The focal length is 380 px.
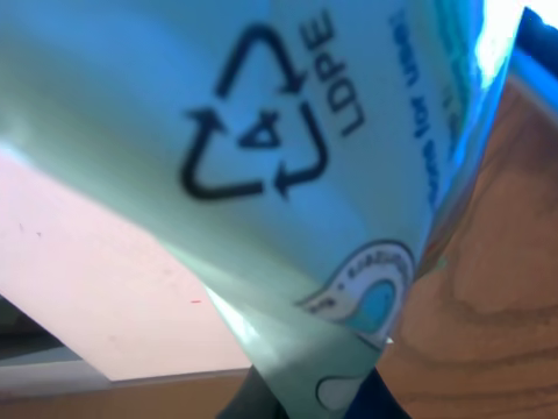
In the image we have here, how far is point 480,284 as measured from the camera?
196 mm

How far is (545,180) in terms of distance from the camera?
0.153m

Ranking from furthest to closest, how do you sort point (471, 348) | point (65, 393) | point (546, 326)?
point (65, 393)
point (471, 348)
point (546, 326)

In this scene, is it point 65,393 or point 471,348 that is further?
point 65,393

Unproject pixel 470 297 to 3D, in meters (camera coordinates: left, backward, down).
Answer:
(-0.109, -0.206, 0.050)

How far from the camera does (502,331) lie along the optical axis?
177 mm

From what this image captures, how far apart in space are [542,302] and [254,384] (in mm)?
148

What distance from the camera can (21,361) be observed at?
692 millimetres

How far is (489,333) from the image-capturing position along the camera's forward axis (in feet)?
0.613

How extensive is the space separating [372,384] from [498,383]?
15.8cm

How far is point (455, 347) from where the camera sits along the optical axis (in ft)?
0.714

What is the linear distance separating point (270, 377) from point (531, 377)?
153mm

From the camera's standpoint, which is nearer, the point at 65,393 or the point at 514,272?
the point at 514,272

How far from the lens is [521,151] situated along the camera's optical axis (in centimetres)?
16.7

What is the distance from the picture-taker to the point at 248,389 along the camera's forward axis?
63mm

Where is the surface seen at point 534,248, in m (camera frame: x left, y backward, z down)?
(-0.114, -0.160, 0.017)

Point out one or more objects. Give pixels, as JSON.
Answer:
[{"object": "pale packet", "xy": [284, 139]}]
